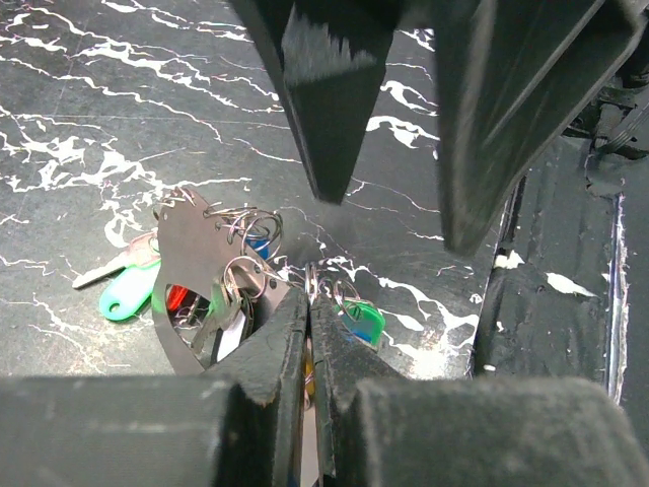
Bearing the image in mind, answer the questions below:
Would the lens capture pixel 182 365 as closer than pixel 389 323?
Yes

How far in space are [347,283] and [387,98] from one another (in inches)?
6.35

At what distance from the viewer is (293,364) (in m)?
0.087

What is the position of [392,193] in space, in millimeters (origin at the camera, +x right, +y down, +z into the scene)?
(44, -32, 283)

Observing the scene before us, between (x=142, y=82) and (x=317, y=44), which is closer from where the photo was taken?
(x=317, y=44)

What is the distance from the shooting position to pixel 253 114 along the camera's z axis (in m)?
0.309

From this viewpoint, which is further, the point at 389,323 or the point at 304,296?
the point at 389,323

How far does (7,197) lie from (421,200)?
25.2cm

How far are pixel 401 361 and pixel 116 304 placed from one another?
15.1cm

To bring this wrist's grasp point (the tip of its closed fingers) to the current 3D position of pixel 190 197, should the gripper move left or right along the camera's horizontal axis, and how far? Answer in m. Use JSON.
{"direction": "left", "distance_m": 0.057}

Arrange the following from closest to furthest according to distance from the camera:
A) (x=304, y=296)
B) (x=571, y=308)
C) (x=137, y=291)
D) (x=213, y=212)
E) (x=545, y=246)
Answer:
1. (x=304, y=296)
2. (x=213, y=212)
3. (x=137, y=291)
4. (x=571, y=308)
5. (x=545, y=246)

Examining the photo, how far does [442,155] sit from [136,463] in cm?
10.9

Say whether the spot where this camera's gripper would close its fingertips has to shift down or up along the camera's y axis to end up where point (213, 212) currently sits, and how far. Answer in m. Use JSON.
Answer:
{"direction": "up", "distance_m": 0.033}

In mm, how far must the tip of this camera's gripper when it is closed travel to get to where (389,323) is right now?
98

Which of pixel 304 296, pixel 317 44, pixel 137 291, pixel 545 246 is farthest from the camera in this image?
pixel 545 246

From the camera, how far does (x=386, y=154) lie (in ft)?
0.984

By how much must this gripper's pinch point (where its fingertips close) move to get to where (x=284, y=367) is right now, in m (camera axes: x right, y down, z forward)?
(-0.002, 0.004, -0.067)

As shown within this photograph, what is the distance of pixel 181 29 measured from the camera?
352 millimetres

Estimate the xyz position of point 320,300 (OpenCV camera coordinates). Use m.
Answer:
(-0.001, 0.017, 0.132)

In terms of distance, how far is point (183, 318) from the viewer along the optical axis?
0.699ft

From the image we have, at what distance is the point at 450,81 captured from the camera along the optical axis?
110 millimetres

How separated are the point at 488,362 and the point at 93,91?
1.024 feet

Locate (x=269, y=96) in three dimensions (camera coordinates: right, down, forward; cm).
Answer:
(-4.0, -10.7, 32.0)

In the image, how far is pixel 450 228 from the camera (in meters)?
0.131

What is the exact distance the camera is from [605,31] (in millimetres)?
123

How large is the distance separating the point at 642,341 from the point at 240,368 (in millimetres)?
253

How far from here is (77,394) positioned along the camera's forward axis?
0.032m
